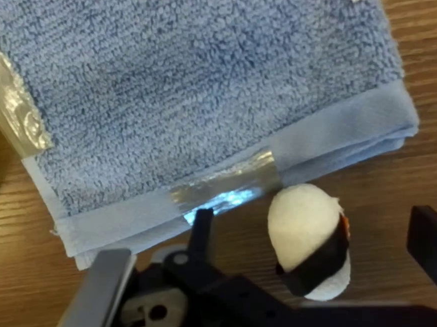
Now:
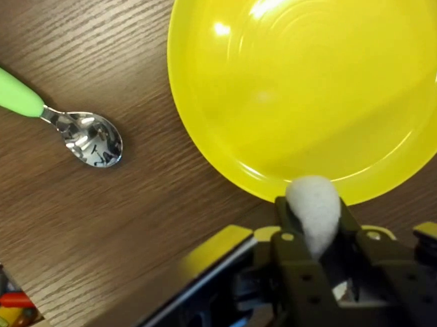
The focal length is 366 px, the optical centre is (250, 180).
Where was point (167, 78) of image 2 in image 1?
out of view
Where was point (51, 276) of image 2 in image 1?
out of view
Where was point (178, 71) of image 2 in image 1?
out of view
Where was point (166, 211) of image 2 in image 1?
out of view
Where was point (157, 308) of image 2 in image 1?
on the gripper
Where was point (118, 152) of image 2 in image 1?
out of view
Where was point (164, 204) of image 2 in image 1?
out of view
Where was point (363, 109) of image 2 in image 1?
out of view
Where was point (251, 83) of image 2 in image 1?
out of view
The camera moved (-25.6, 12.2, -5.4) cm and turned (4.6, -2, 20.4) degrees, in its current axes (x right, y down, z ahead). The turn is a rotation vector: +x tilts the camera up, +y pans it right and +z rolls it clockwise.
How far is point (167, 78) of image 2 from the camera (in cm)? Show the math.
Same point in image 1: out of view, so can't triangulate
Depth ≈ 22.3 cm
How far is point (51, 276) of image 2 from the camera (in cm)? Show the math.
Same point in image 1: out of view, so can't triangulate
Depth ≈ 24.7 cm
